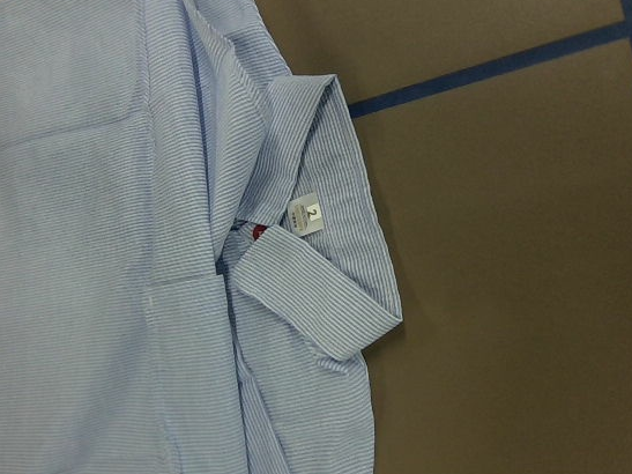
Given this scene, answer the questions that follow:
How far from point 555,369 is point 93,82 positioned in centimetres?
39.8

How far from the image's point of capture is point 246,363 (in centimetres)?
36.9

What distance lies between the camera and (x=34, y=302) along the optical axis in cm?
45.0

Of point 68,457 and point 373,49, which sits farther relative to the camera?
point 68,457

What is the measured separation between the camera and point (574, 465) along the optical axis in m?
0.286

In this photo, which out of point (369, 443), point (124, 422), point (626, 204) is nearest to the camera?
point (626, 204)

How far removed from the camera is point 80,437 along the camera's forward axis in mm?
412

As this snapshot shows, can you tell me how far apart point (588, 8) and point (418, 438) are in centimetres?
26.8

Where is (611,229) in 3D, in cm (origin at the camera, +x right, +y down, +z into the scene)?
(16.0, -0.4, 28.4)

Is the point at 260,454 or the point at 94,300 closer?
the point at 260,454

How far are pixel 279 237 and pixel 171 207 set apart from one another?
92 millimetres

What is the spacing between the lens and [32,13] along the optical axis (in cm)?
47.0

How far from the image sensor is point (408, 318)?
325 mm

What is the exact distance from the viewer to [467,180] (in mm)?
315

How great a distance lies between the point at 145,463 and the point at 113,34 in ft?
1.087

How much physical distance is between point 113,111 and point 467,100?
27.5 cm

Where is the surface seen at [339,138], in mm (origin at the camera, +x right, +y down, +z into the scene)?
(15, -64, 346)

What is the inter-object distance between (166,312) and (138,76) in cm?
18.5

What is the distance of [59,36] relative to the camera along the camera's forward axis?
0.456 metres

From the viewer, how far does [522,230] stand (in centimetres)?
30.2

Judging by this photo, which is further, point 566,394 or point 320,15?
point 320,15

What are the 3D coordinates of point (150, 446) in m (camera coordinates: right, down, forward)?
(-0.119, 0.151, 0.389)

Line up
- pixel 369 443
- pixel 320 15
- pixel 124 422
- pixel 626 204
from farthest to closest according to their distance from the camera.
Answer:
pixel 124 422
pixel 320 15
pixel 369 443
pixel 626 204
